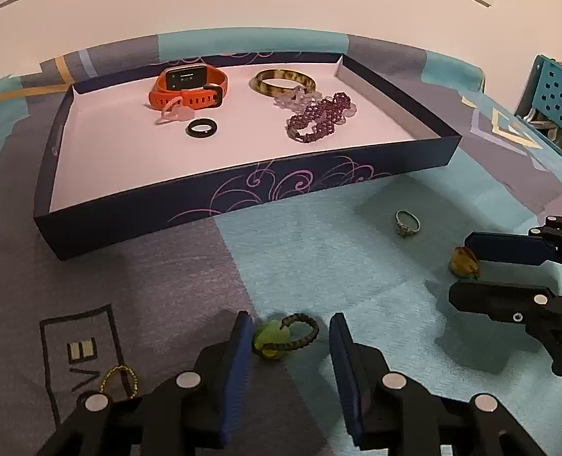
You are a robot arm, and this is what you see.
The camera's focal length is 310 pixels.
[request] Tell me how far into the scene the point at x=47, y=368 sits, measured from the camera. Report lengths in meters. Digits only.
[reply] 0.096
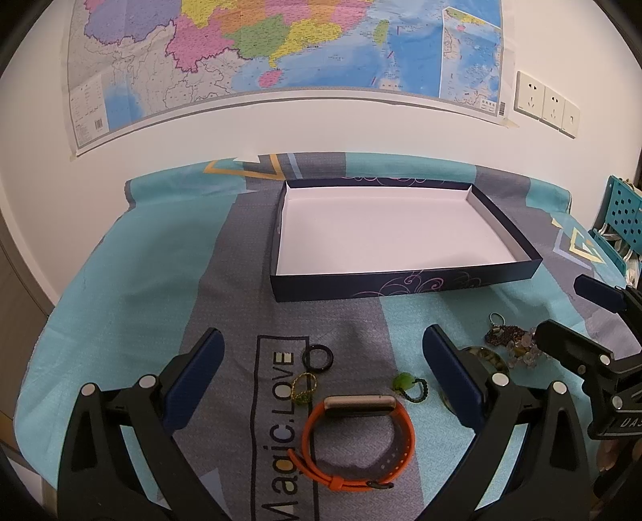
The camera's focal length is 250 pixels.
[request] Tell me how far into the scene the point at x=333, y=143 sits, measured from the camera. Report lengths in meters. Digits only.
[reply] 0.377
